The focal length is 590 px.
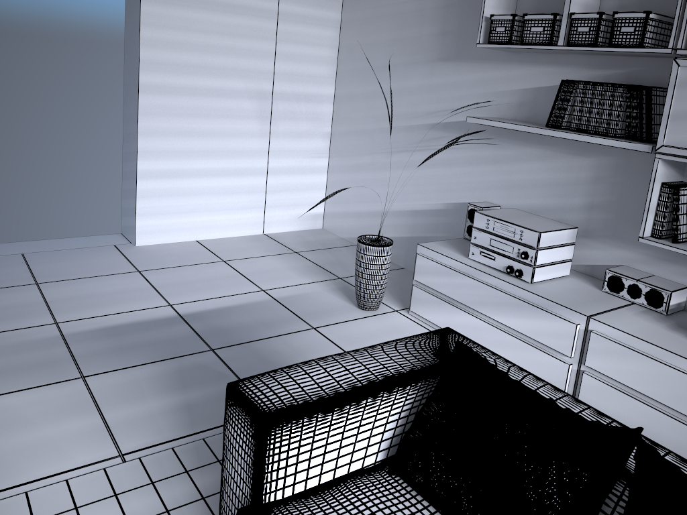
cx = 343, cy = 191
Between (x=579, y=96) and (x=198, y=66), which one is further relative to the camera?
(x=198, y=66)

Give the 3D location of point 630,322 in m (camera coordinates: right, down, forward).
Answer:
(1.27, 0.58, 2.61)

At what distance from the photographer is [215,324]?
3234mm

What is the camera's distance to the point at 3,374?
2561mm

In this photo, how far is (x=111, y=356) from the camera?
9.17 feet

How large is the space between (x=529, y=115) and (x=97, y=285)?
2.80 m

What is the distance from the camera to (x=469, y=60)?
3860 millimetres

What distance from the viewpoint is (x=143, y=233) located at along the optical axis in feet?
14.4

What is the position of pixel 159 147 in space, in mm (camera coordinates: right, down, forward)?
(-1349, -322, 4330)

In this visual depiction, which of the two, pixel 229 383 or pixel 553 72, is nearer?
pixel 229 383

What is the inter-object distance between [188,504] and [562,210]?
7.98 ft

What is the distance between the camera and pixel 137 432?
88.8 inches

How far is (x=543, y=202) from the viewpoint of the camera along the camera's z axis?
3449 mm

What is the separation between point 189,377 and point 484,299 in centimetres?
152

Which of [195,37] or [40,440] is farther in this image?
[195,37]

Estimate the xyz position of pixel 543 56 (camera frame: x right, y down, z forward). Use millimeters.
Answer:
(1150, -779, 3408)

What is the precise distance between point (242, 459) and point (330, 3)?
4.03 metres

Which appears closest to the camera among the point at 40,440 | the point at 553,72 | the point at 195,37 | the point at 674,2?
the point at 40,440

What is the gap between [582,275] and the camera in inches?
127

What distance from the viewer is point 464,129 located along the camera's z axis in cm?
392

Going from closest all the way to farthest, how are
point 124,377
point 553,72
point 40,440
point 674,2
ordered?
point 40,440
point 124,377
point 674,2
point 553,72

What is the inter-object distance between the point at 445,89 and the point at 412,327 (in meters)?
1.64

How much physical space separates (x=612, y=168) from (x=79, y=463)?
9.06 ft
